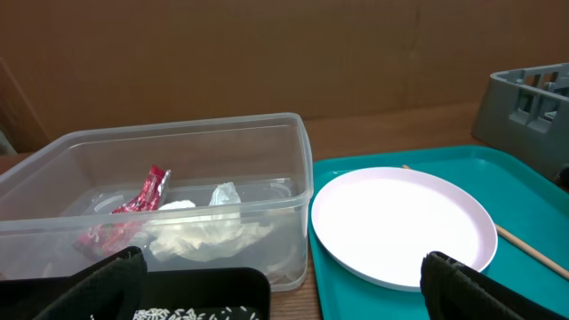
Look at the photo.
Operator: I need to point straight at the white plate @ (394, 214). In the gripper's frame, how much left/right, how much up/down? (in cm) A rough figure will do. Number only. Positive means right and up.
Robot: 13, -14
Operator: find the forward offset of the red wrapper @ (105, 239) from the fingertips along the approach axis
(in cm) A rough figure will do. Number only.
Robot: 11
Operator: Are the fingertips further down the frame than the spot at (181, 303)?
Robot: no
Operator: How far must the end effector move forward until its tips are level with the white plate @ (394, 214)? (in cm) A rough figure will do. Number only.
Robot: 21
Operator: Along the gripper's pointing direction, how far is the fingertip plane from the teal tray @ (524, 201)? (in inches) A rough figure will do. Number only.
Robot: 9
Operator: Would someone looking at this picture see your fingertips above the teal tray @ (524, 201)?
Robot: no
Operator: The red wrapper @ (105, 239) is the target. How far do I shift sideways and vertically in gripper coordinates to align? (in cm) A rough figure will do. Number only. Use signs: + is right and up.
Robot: -15, -9
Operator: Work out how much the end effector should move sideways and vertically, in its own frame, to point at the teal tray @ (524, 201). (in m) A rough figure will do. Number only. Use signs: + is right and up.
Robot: 0.29, -0.13
